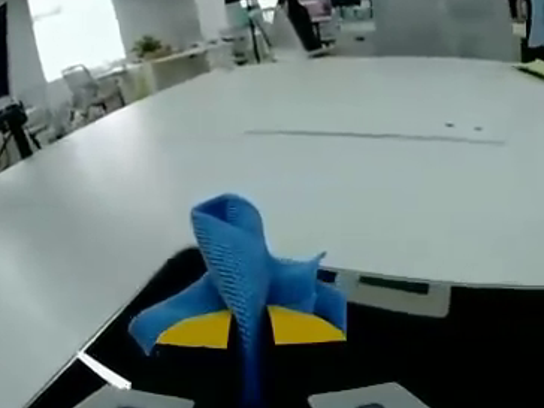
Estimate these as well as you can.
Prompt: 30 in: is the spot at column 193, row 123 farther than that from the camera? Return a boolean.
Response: false

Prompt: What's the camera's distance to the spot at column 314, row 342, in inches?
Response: 3.4

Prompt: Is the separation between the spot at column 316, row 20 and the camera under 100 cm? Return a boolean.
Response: false

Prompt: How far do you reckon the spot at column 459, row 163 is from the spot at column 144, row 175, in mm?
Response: 304

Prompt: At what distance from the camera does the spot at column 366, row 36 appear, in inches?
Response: 84.9

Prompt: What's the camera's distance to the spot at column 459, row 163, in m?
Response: 0.238

